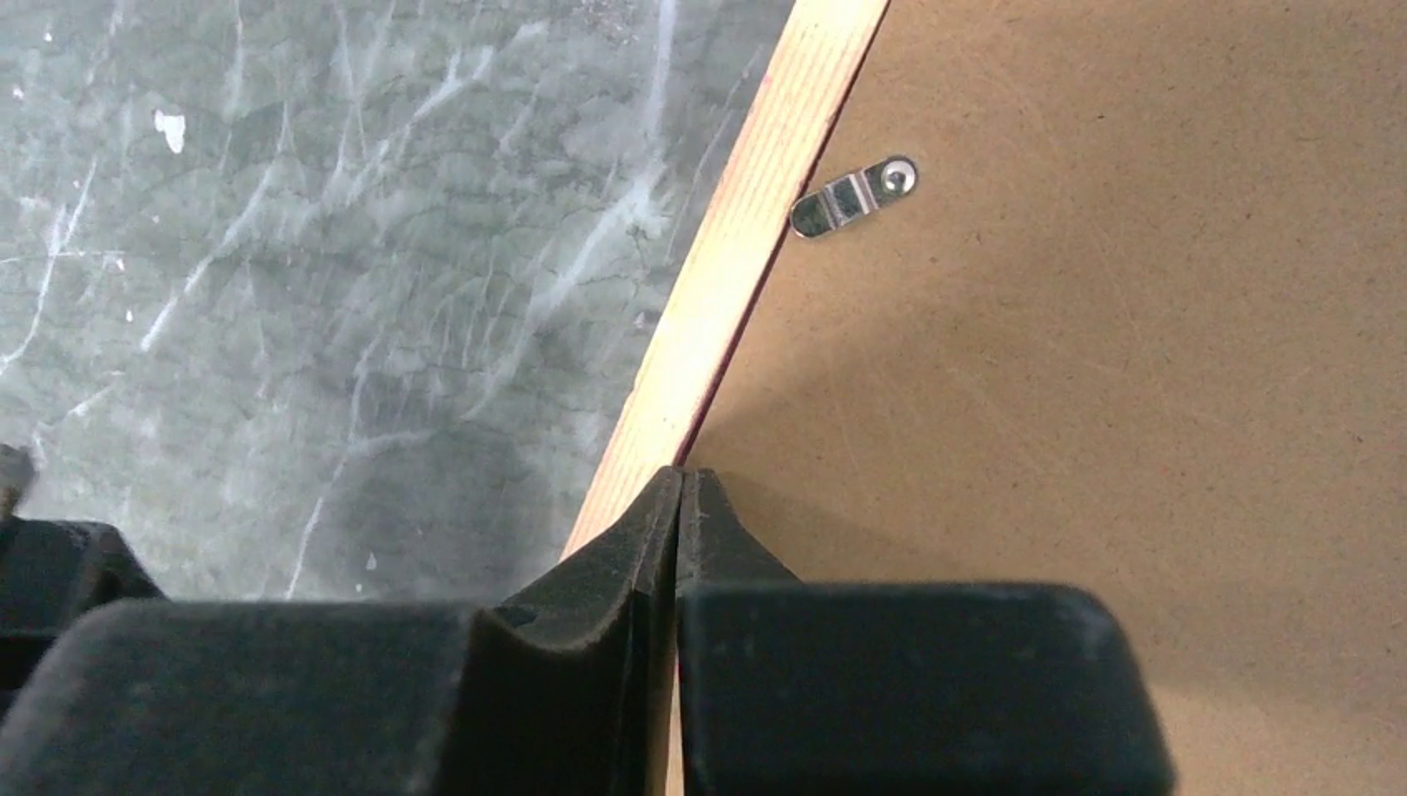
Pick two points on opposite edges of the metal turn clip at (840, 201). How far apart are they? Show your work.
Physical size ≈ 2.4 cm
Edges: (792, 223), (915, 168)
Apparent size = √((915 − 792)² + (223 − 168)²) = 135 px
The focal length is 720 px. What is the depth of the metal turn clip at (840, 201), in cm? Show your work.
Depth = focal length × physical size ÷ apparent size = 720 × 2.4 ÷ 135 = 12.8 cm
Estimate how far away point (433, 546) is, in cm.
20.3
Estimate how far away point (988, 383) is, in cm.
13.4
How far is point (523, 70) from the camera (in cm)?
16.7
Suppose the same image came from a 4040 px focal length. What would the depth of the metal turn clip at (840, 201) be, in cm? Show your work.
Depth = focal length × physical size ÷ apparent size = 4040 × 2.4 ÷ 135 = 71.8 cm
